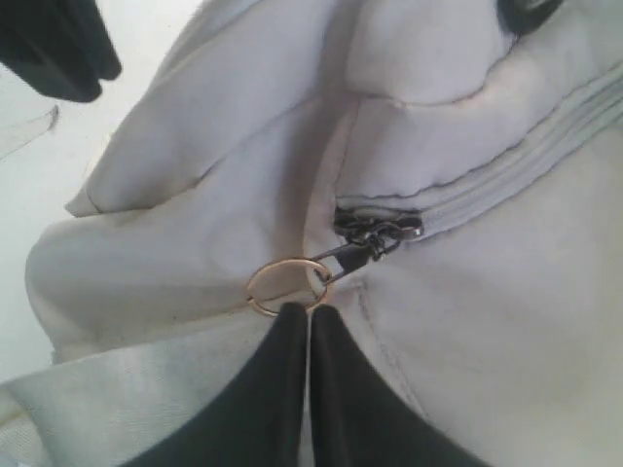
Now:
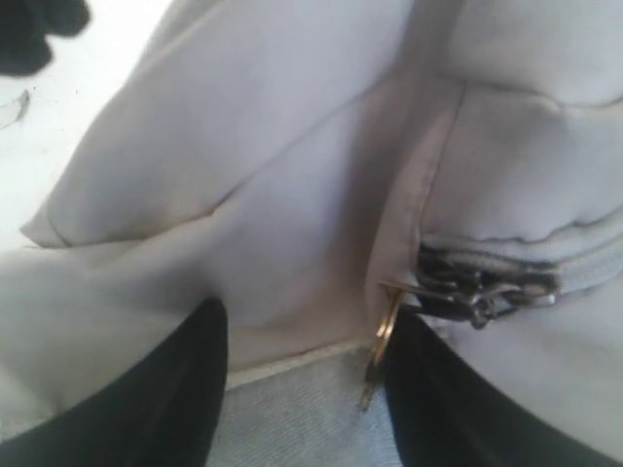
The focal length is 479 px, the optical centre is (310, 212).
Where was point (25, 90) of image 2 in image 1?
[55, 105]
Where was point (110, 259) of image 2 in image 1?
[133, 222]
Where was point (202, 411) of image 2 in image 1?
on the gripper
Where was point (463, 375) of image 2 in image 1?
on the gripper
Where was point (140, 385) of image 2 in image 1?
on the gripper
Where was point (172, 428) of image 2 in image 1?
on the gripper
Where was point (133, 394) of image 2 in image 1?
on the gripper
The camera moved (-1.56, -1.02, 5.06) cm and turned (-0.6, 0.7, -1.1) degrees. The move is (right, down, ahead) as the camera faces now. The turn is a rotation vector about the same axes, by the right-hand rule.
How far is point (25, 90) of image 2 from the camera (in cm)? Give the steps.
Same point in image 1: (55, 105)
Lens distortion: small
Corrected for the turn = (55, 105) rotated by (0.6, -0.7, 1.1) degrees = (49, 94)
Disparity in x = 49 - 25 = 24 px
Pixels from centre = 49 - 310 = -261 px
Depth = (focal length * move right - pixels from centre * move ahead) / disparity = (479 * (-1.56) - (-261) * 5.06) / 24 = (-747.24 - (-1320.66)) / 24 = 573.42 / 24 = 23.9 cm
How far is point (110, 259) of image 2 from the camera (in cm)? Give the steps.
Same point in image 1: (133, 222)
Lens distortion: small
Corrected for the turn = (133, 222) rotated by (0.6, -0.7, 1.1) degrees = (126, 214)
Disparity in y = 214 - 259 = -45 px
Pixels from centre = 214 - 212 = 2 px
Depth = (focal length * move down - pixels from centre * move ahead) / disparity = (479 * (-1.02) - 2 * 5.06) / (-45) = (-488.58 - 10.12) / (-45) = -498.7 / (-45) = 11.1 cm
